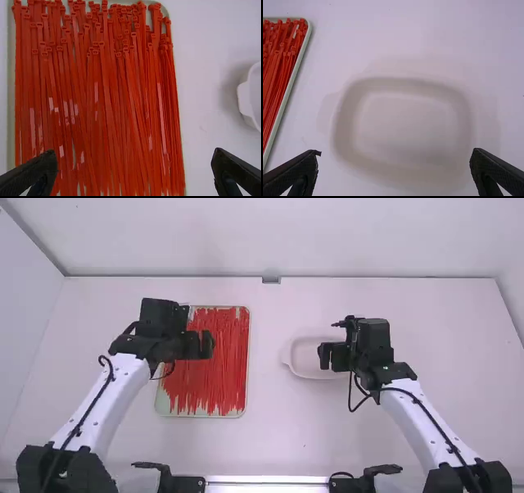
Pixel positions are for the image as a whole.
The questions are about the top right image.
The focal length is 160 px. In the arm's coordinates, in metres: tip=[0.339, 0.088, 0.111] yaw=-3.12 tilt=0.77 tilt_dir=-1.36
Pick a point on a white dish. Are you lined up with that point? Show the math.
White dish: pixel (401, 127)
Going straight down, the gripper lands at: (414, 153)
Offset right in the image ≈ -0.017 m
Offset up in the image ≈ 0.038 m
Image right, in the arm's axes = (cos(yaw), sin(yaw)) = (cos(-3.12), sin(-3.12)) = (-1.000, -0.022)
Image up, in the arm's axes = (-sin(yaw), cos(yaw)) = (0.022, -1.000)
Move = offset right · image right + offset up · image up = -0.017 · (-1.000, -0.022) + 0.038 · (0.022, -1.000) = (0.018, -0.038) m
Goal = tip + move = (0.339, 0.088) + (0.018, -0.038) = (0.357, 0.050) m
Distance to move = √(0.018² + (-0.038)²) = 0.042 m
Lined up (within 0.02 m)? 0.042 ≥ 0.02, so no
